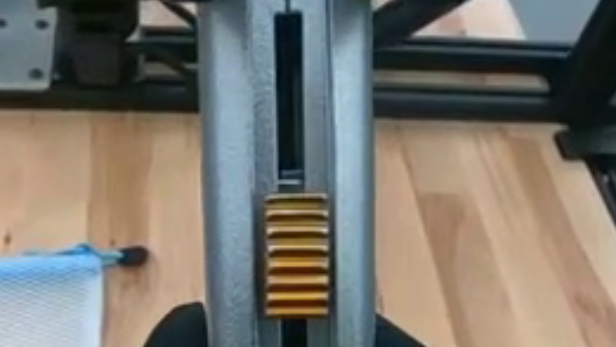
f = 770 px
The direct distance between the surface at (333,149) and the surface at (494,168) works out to 51 cm.
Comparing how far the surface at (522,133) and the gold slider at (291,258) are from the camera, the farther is the surface at (522,133).
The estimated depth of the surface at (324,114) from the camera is 8 cm.
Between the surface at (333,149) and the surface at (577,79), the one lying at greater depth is the surface at (577,79).
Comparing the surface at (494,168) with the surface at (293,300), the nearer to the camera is the surface at (293,300).
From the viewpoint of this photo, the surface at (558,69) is 61 cm away.
